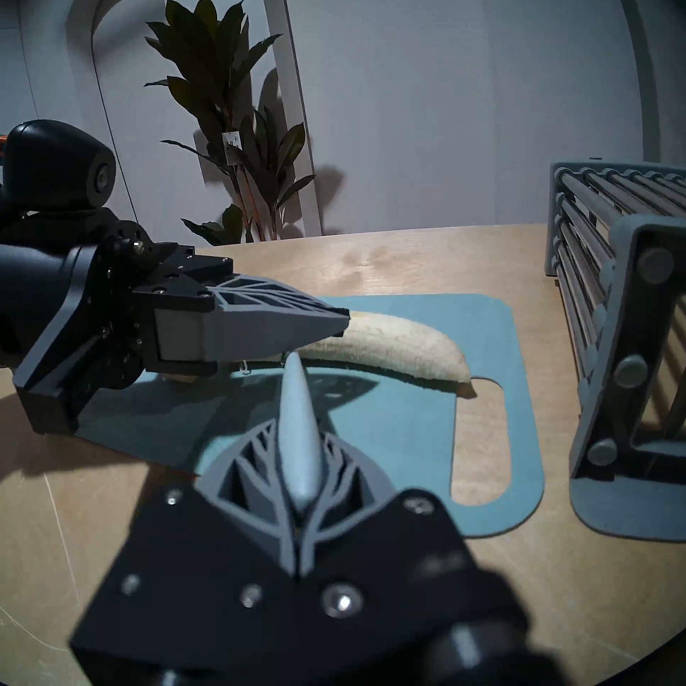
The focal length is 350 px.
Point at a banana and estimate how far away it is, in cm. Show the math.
Position in the image: (403, 349)
Endpoints: (384, 370), (394, 316)
Apparent size = sqrt((394 - 384)**2 + (370 - 316)**2) = 55 px
True size ~ 2.8 cm
Depth = focal length * true size / apparent size = 350 * 2.8 / 55 = 17.8 cm
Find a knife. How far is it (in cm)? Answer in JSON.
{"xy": [295, 399], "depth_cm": 10.8}
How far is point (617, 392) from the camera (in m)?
0.088
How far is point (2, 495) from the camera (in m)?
0.151
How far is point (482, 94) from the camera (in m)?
1.152
